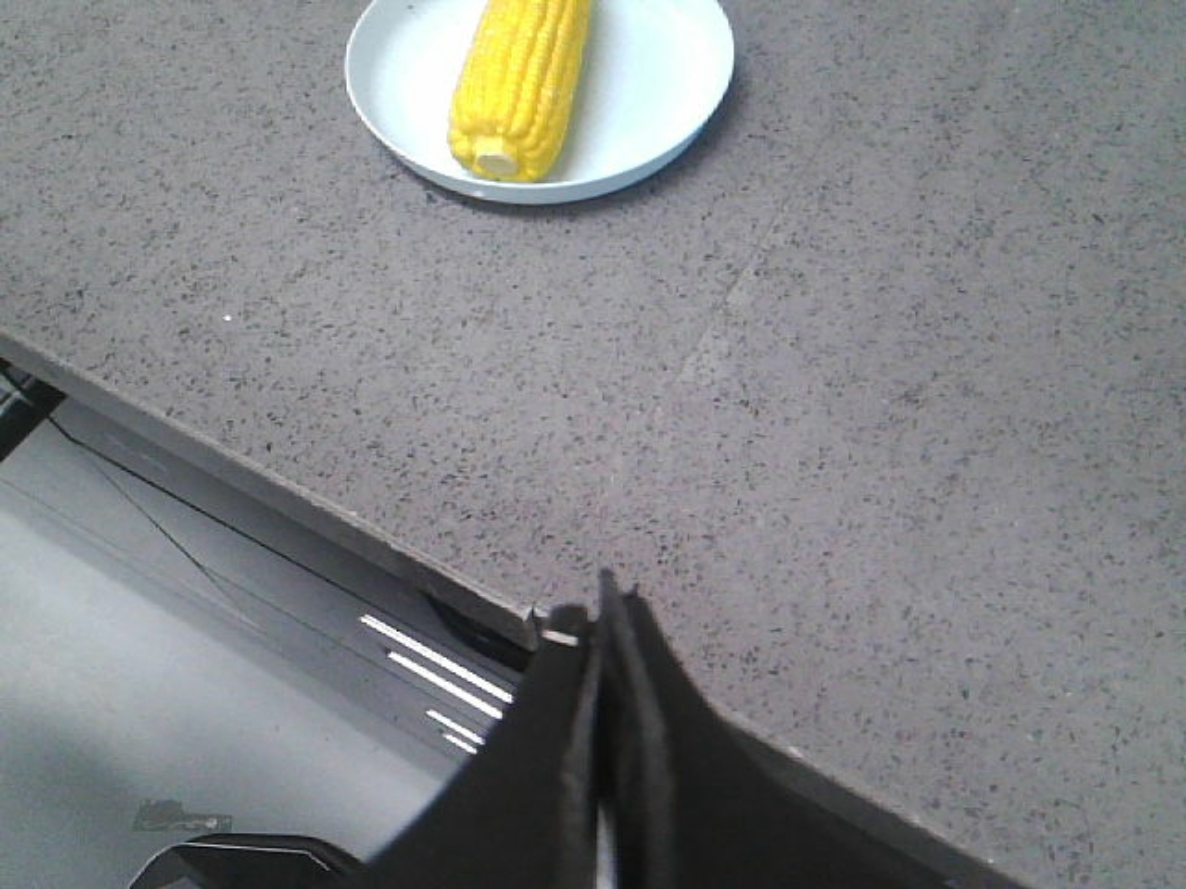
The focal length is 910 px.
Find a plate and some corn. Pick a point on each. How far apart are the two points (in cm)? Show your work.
Plate: pixel (656, 75), depth ≈ 44.9 cm
Corn: pixel (512, 97), depth ≈ 38.0 cm
Gap in the image plane ≈ 7.4 cm
Depth gap = 44.9 − 38.0 = 6.9 cm
Straight-line distance = √(gap in the image plane² + depth gap²) = √(7.4² + 6.9²) = 10.1 cm
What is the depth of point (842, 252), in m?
0.392
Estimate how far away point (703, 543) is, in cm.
32.3
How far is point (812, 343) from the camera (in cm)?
36.7
